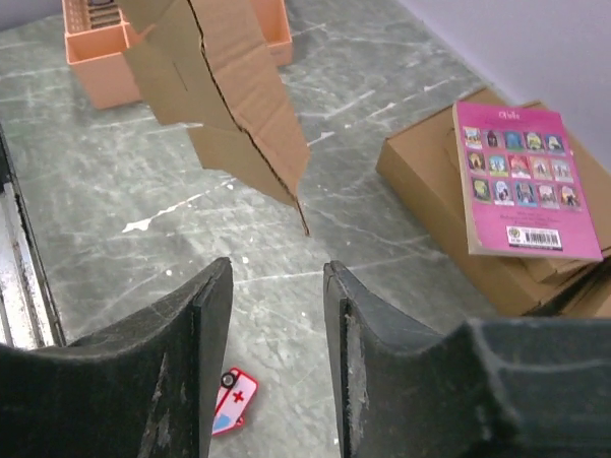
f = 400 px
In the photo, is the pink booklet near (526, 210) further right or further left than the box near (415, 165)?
right

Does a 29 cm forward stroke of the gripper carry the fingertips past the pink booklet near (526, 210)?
yes

